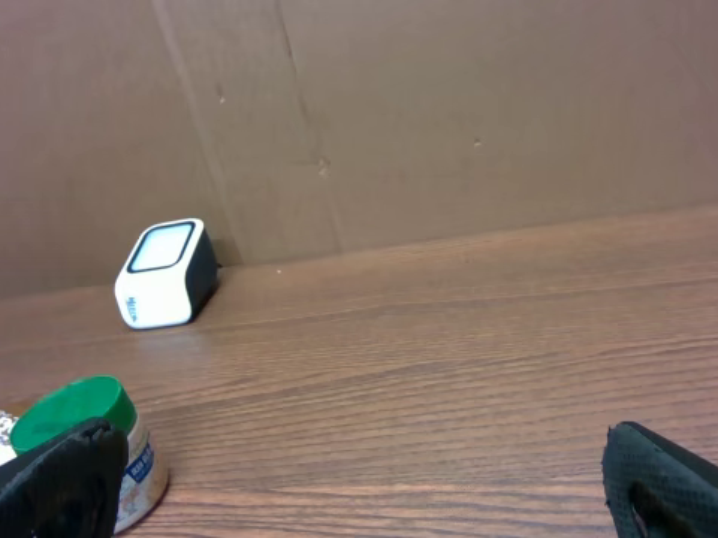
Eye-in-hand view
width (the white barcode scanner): 4.7 inches
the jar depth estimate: 12.3 inches
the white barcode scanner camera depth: 21.4 inches
